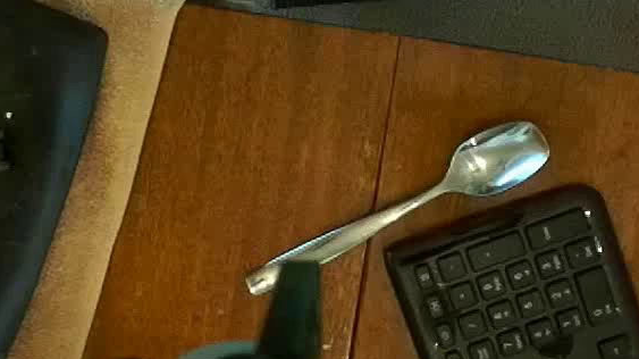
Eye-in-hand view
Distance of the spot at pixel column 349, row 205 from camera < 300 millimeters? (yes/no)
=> No.
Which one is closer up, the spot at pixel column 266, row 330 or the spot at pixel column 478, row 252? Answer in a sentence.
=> From the camera's viewpoint, the closer of the spot at pixel column 266, row 330 and the spot at pixel column 478, row 252 is the spot at pixel column 266, row 330.
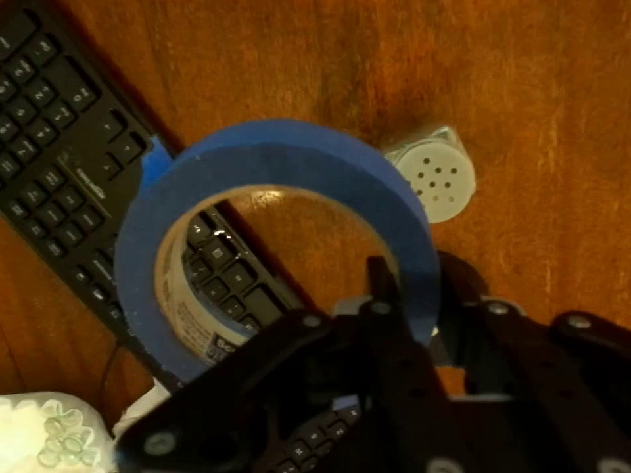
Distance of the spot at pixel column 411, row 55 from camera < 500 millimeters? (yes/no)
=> Yes.
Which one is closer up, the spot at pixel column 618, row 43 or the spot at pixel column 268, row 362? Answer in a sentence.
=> From the camera's viewpoint, the closer of the spot at pixel column 618, row 43 and the spot at pixel column 268, row 362 is the spot at pixel column 268, row 362.
